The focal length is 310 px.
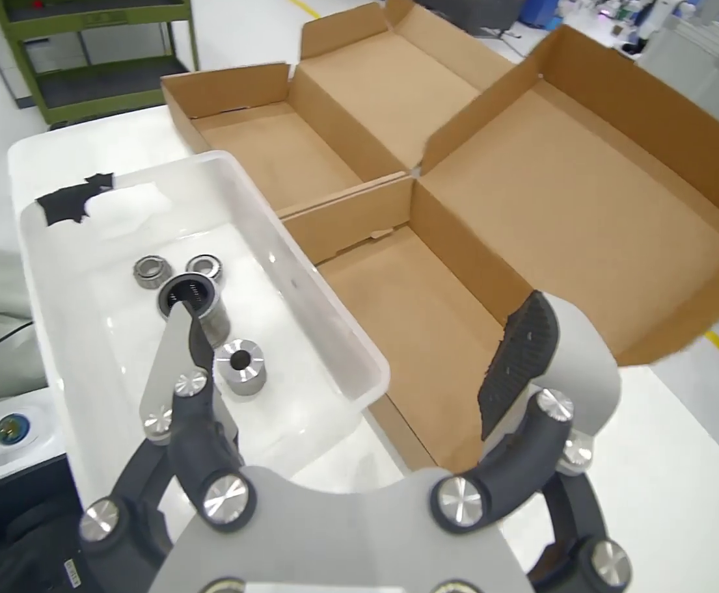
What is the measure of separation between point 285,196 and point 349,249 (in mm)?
122

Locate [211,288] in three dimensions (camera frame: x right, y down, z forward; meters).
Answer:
(-0.130, -0.007, 0.270)

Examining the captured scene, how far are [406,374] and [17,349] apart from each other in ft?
2.118

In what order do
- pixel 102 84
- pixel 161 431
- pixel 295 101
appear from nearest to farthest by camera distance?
pixel 161 431 < pixel 295 101 < pixel 102 84

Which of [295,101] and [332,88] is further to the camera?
[295,101]

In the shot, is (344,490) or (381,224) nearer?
(344,490)

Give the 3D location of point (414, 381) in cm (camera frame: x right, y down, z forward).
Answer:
(5.6, 9.0, 33.1)

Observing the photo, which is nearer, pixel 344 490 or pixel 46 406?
pixel 344 490

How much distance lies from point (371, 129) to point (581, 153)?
26.7 cm

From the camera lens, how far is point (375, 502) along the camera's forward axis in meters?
0.059

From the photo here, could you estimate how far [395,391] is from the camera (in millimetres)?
323

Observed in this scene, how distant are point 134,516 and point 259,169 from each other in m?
0.456

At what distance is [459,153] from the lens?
38.0 cm

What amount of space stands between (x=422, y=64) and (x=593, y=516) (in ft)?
2.019

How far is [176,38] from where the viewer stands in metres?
1.385

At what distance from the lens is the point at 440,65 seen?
0.495 m

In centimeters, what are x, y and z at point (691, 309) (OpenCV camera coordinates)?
(31.2, 1.3, 27.1)

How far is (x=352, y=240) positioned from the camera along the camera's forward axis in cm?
38.7

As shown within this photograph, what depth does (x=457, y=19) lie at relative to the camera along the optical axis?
244.7cm

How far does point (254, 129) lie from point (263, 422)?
44.4 centimetres

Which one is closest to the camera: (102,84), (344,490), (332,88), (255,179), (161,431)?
(161,431)

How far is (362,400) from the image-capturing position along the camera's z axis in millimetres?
220

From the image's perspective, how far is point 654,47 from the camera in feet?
5.450
